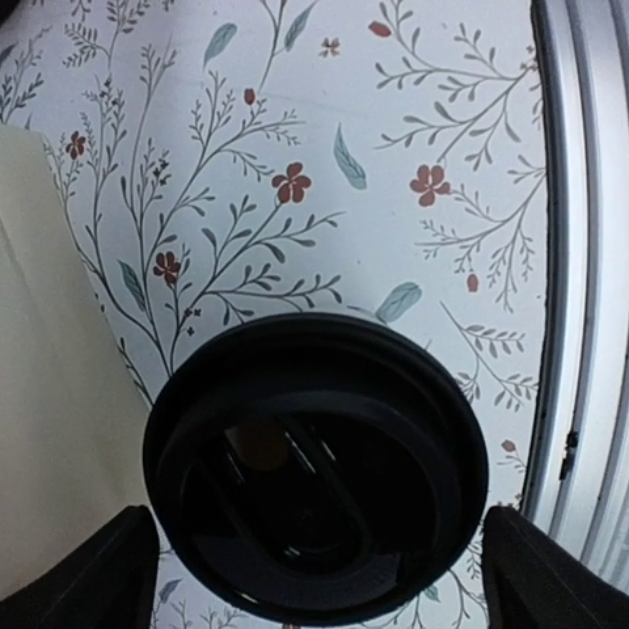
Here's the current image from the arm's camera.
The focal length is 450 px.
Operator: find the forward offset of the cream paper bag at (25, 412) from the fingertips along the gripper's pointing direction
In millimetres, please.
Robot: 48 mm
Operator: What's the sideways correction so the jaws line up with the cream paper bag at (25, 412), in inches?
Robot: Left by 4.4 in
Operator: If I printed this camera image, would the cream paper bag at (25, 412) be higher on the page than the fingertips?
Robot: Yes
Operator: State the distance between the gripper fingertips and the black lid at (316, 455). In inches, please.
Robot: 0.9 in
